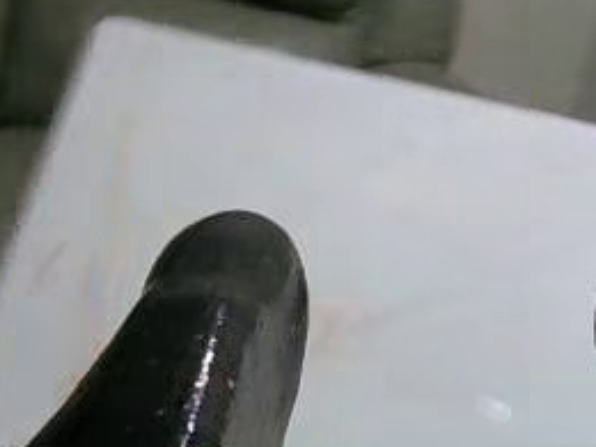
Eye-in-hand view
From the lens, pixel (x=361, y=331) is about 14.8 in away.
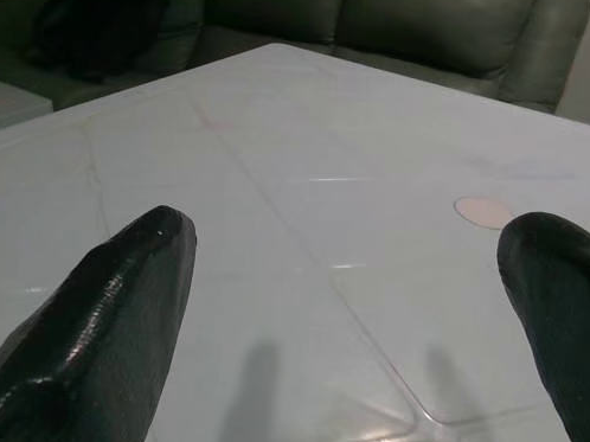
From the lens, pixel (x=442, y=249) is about 12.4 in away.
